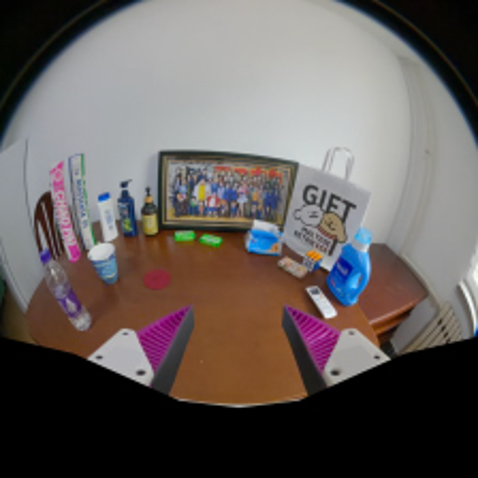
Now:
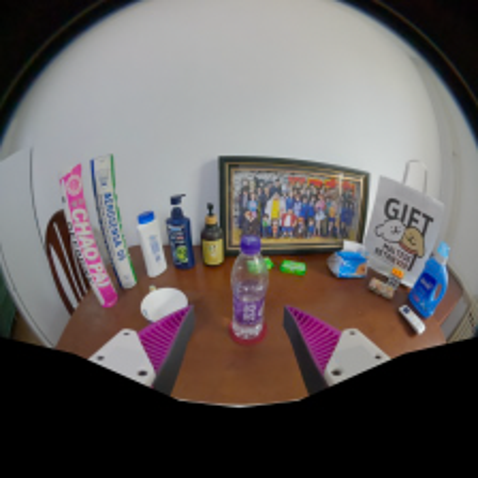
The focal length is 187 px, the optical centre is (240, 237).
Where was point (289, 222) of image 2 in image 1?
[213, 204]
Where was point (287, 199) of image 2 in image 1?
[212, 184]
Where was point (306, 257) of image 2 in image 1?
[226, 233]
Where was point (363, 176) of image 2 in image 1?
[291, 165]
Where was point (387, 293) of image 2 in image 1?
[296, 272]
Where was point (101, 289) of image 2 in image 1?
[70, 247]
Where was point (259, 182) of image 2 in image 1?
[189, 170]
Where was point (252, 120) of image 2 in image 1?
[189, 120]
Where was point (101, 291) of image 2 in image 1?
[70, 248]
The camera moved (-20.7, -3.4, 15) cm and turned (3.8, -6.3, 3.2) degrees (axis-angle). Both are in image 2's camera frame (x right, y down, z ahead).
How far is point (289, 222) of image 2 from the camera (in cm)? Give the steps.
Match in image 1: (213, 204)
Lens distortion: small
Corrected for the turn = (213, 204) rotated by (-3.8, 6.3, -3.2) degrees = (232, 218)
Parallax in x = 232 - 289 = -57 px
Pixels from centre = 232 - 240 = -8 px
Depth = (focal length * move right - pixels from centre * move ahead) / parallax = (187 * (-20.7) - (-8) * 15) / (-57) = (-3870.9 - (-120)) / (-57) = -3750.9 / (-57) = 65.8 cm
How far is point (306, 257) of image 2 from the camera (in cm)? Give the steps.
Match in image 1: (226, 233)
Lens distortion: small
Corrected for the turn = (226, 233) rotated by (-3.8, 6.3, -3.2) degrees = (247, 246)
Parallax in x = 247 - 306 = -59 px
Pixels from centre = 247 - 240 = 7 px
Depth = (focal length * move right - pixels from centre * move ahead) / parallax = (187 * (-20.7) - 7 * 15) / (-59) = (-3870.9 - 105) / (-59) = -3975.9 / (-59) = 67.4 cm
